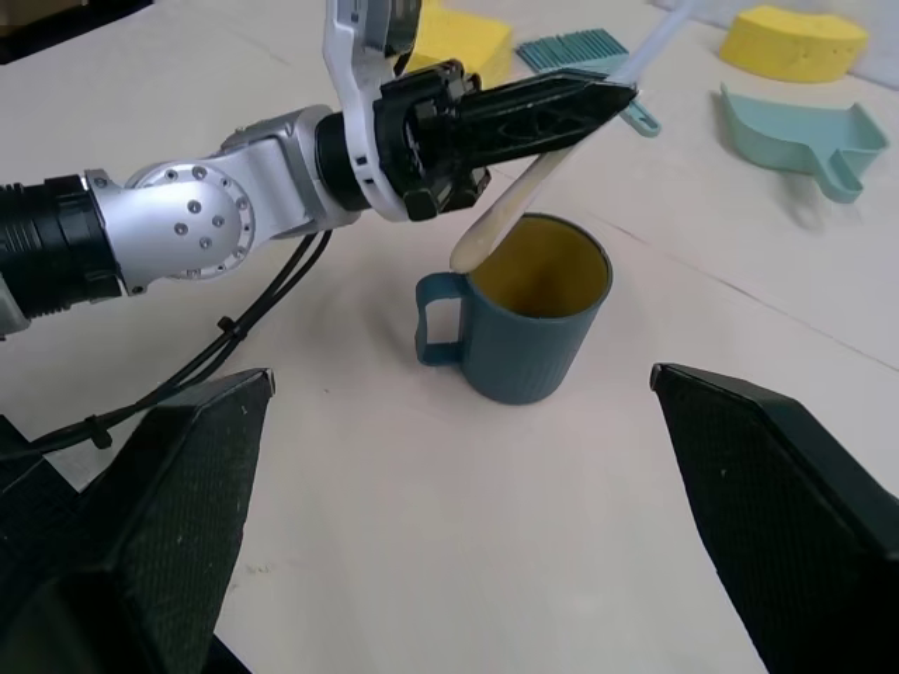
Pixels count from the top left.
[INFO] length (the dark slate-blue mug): 11.0 cm.
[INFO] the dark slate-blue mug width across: 7.4 cm.
